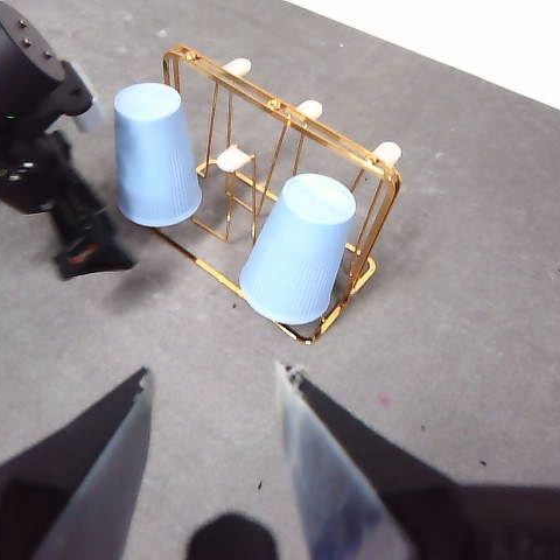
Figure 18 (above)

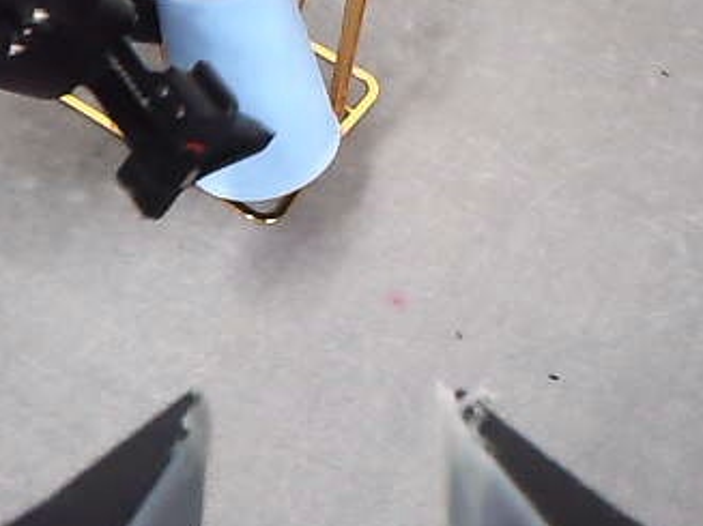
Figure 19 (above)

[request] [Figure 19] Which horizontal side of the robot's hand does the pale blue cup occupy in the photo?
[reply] left
